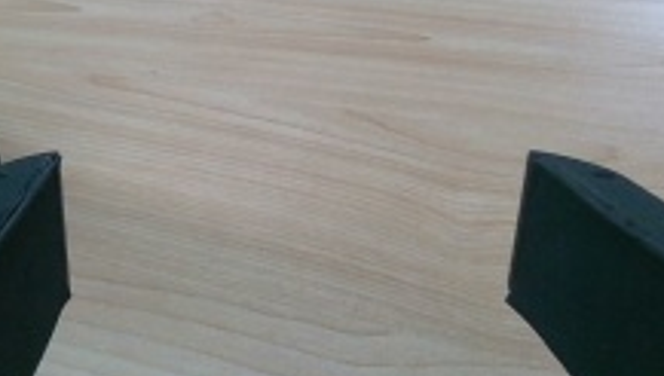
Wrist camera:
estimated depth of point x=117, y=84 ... 28.4cm
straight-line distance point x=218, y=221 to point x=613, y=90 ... 16.7cm
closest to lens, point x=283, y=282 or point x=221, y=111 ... point x=283, y=282
